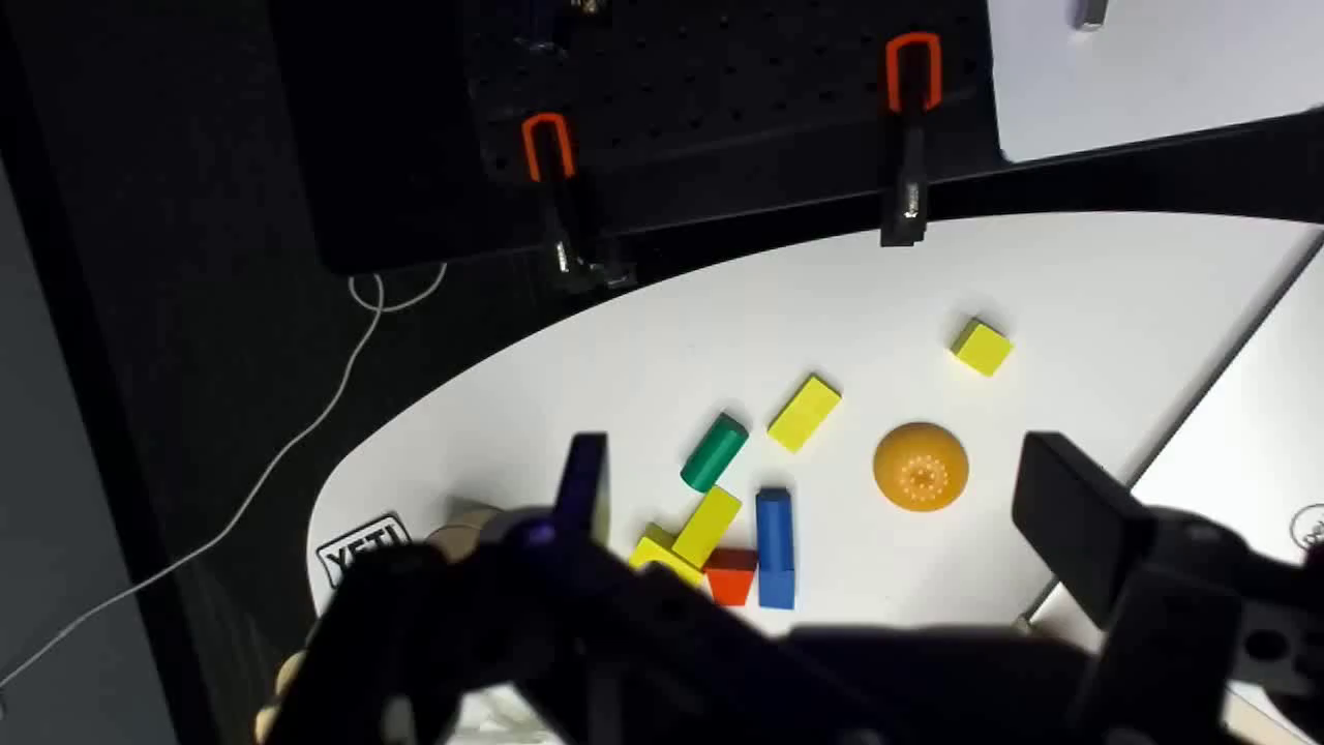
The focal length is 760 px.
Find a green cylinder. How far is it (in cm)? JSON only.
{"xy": [714, 453], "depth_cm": 61.3}
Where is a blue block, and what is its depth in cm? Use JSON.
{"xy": [775, 543], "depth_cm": 60.8}
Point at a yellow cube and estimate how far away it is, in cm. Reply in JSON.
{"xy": [983, 348], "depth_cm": 55.6}
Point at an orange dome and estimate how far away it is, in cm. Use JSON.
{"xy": [921, 467], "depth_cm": 58.4}
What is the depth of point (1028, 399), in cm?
57.1
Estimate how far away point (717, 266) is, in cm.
60.3
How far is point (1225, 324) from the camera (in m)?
0.53
